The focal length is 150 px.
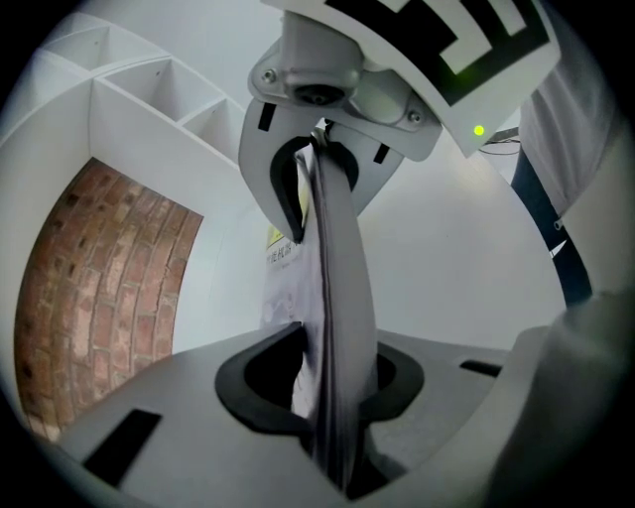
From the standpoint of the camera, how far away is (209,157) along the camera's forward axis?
23.5 centimetres

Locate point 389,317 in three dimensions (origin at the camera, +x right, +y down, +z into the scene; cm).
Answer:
(5.7, 5.1, 10.6)

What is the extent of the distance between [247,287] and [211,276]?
0.725 ft

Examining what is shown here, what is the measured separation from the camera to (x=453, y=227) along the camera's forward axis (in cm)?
9.4

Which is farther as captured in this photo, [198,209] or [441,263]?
[198,209]

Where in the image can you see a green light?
(479, 130)

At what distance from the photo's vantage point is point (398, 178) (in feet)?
0.458

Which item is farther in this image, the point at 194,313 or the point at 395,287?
the point at 194,313

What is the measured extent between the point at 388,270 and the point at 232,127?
1.847 ft

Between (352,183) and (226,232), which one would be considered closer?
(352,183)

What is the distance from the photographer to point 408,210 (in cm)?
12.3

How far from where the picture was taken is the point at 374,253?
132 millimetres

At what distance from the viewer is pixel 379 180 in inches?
3.17

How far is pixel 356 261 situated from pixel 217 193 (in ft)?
1.289

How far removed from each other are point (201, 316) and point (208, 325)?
4.2 centimetres

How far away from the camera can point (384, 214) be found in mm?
137

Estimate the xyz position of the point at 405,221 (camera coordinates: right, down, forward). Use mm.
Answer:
(80, -28, 122)

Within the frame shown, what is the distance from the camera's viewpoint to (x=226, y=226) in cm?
42.7
